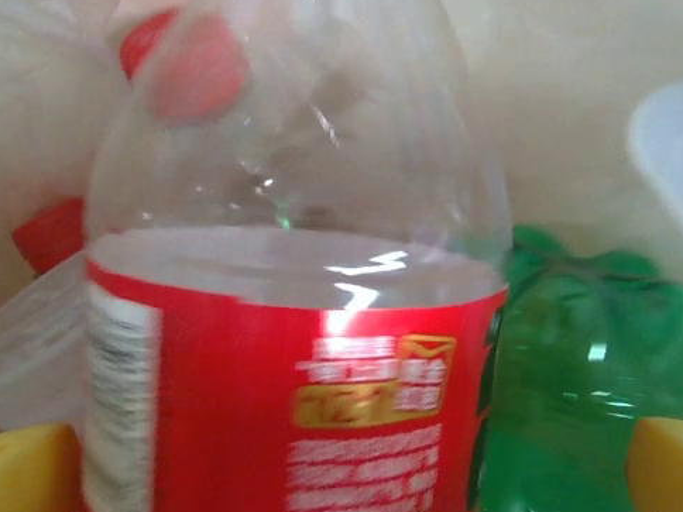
* **the green bottle @ x=583, y=381 distance to camera:** 11 cm
* **the red-labelled bottle @ x=287, y=325 depth value:** 7 cm
* **point x=274, y=373 vs point x=524, y=165 farther:** point x=524, y=165
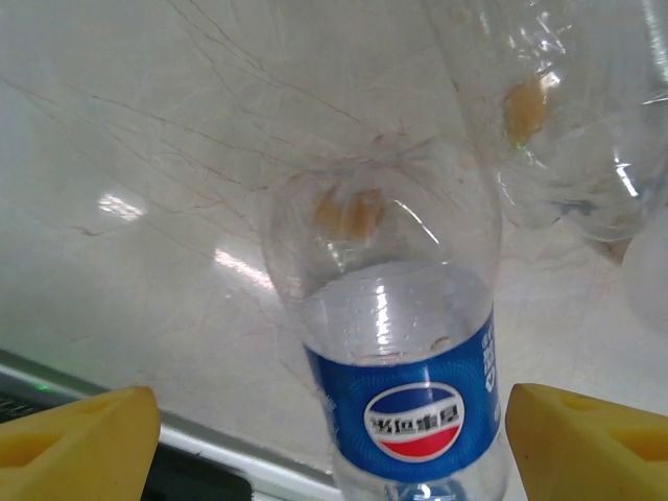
* **the blue-labelled bottle @ x=412, y=419 distance to camera:** 10 cm
* **point x=206, y=372 depth value:** 16 cm
* **point x=439, y=103 vs point x=431, y=300 farther:** point x=439, y=103
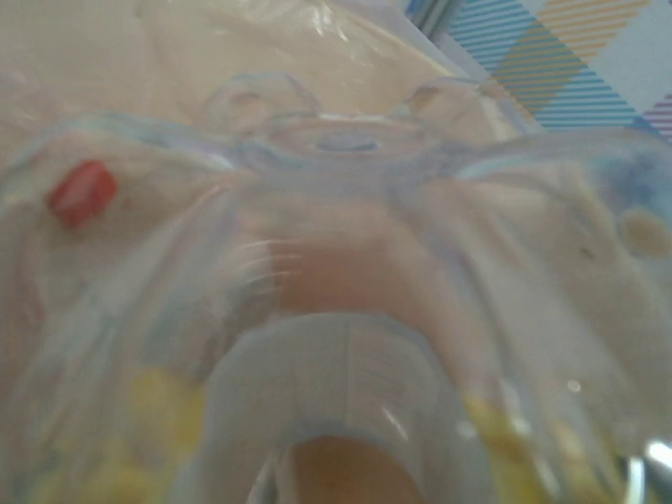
* **point x=636, y=59 distance to camera:** 46 cm
* **point x=585, y=102 depth value:** 51 cm
